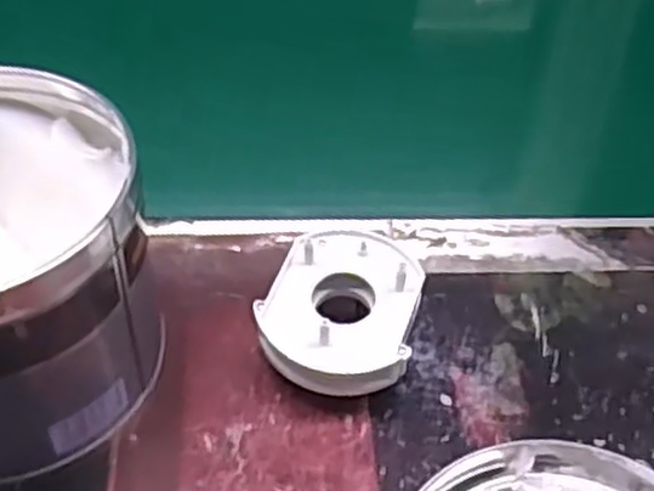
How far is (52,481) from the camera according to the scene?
319mm

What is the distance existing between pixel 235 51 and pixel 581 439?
1.971 ft

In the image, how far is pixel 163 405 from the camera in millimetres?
345

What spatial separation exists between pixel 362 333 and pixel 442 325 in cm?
5.9

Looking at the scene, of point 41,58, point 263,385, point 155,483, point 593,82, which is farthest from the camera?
point 593,82

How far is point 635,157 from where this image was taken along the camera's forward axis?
944mm

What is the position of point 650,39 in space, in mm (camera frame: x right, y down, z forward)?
(326, -208, 872)

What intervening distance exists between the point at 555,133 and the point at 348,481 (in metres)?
0.74

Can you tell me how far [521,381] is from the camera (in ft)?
1.19

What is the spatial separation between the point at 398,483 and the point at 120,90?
588 mm

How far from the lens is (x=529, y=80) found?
0.97 meters

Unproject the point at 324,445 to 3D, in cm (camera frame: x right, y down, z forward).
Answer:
(-0.1, 7.9, 33.5)

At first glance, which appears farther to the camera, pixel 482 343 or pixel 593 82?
pixel 593 82

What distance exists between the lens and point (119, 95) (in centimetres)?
81.4

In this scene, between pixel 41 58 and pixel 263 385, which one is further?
pixel 41 58

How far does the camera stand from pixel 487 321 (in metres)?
0.39

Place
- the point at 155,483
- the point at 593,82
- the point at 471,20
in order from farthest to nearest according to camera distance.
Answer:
the point at 593,82 > the point at 471,20 > the point at 155,483

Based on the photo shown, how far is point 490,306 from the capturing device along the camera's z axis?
0.39m

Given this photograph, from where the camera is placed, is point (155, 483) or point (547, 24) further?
point (547, 24)

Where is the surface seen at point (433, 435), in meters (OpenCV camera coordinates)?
(0.042, 0.076, 0.341)

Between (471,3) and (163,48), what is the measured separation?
29.9 cm

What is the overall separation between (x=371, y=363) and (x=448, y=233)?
115 mm

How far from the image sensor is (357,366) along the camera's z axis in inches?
12.97
